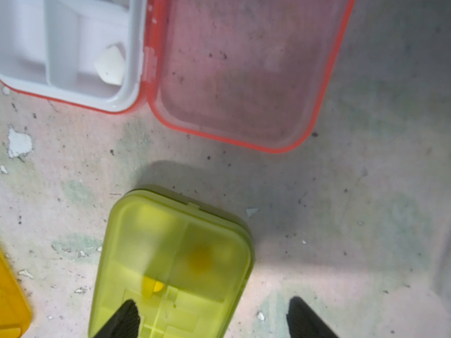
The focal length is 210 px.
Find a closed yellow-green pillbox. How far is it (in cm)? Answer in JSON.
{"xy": [174, 268], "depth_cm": 9.9}
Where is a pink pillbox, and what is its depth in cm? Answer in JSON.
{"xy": [58, 44], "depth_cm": 8.4}
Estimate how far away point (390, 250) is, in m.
0.108
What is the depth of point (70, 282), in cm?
13.6
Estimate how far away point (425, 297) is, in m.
0.112
